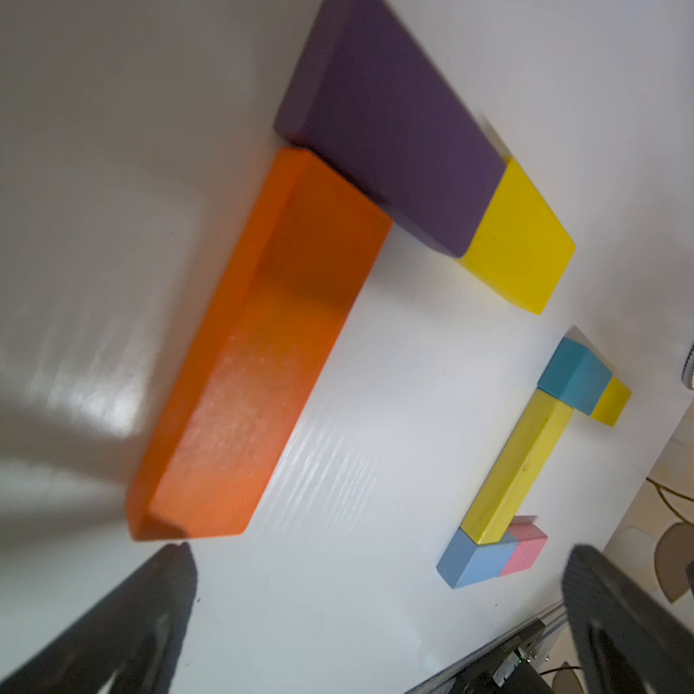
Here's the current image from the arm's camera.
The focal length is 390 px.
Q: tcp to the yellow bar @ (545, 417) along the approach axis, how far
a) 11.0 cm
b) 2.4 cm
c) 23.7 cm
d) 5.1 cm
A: a)
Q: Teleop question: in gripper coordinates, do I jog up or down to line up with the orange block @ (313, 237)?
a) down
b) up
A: b)
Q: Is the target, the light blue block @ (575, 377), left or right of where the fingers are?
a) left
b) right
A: b)
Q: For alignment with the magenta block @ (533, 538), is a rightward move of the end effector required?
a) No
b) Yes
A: b)
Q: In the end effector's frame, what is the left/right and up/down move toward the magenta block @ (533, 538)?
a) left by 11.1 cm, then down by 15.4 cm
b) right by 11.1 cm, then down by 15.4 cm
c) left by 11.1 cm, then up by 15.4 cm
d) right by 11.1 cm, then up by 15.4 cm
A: b)
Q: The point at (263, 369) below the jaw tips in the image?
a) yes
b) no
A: b)
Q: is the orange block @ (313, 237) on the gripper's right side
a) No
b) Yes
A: a)
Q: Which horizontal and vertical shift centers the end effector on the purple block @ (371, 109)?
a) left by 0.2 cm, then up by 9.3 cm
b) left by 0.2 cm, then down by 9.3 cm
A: a)
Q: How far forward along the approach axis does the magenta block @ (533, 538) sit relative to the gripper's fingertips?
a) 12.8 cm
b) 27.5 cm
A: a)
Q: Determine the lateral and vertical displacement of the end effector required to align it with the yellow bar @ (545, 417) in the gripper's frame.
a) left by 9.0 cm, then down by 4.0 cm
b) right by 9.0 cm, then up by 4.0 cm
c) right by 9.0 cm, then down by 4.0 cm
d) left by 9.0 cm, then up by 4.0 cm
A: c)
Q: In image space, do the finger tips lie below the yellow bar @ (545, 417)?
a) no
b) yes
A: b)
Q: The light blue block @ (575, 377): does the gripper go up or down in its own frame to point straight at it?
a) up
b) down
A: b)
